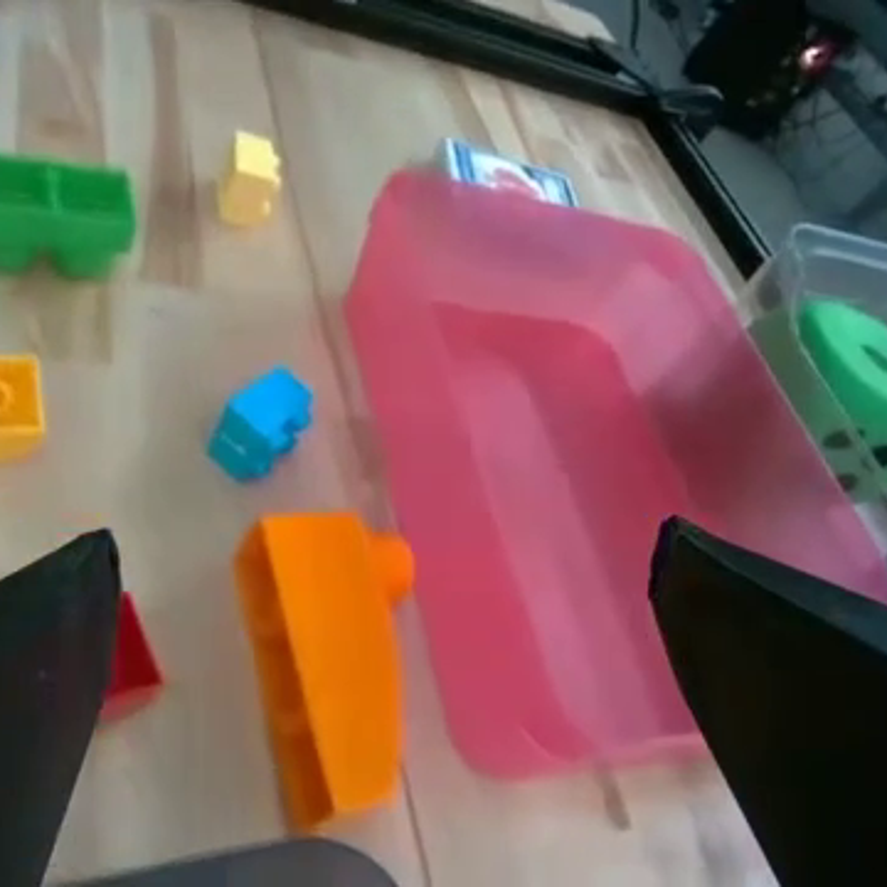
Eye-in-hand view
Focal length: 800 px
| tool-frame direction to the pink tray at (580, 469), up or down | down |
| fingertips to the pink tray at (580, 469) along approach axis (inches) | 10 |
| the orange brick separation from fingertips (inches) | 6 |
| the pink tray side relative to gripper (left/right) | right |
